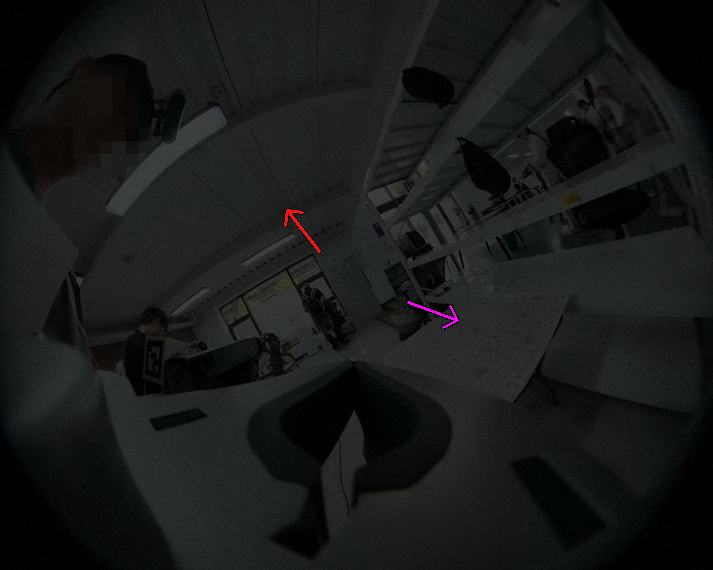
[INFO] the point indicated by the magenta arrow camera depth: 82.4 centimeters
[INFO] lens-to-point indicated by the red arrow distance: 265.1 centimeters
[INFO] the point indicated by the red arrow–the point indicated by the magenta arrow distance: 289.0 centimeters
